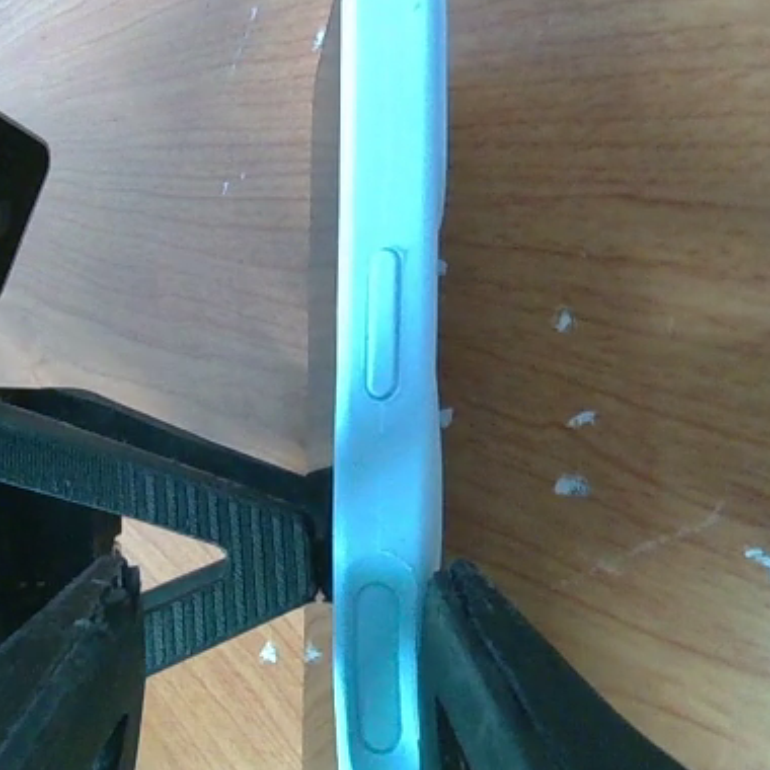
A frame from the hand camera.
Question: How far past the fingertips, in the pointing direction, is the case at x=388, y=244? Reply in plain English.
Answer: Depth-wise, along the approach, the case at x=388, y=244 lies in front of the fingers by 0.016 metres.

Question: Do we move right or left to line up with the case at x=388, y=244? Reply in plain English.
Answer: From the hand's current position, the case at x=388, y=244 is to the right.

